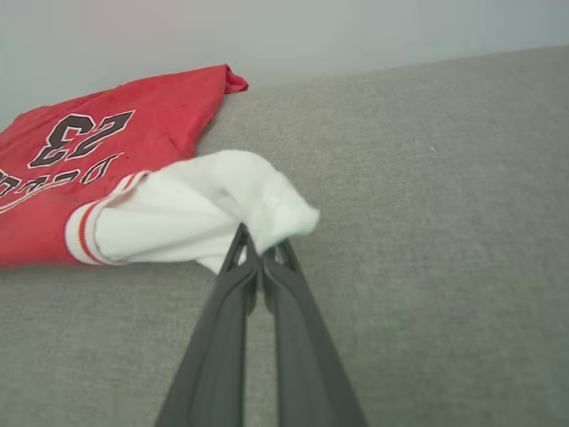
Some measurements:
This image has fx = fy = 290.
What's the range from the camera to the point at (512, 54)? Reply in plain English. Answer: Depth: 26.1 centimetres.
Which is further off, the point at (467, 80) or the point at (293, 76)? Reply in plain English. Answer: The point at (293, 76) is farther.
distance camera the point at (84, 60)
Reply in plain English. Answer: Roughly 40.6 centimetres from the viewpoint.
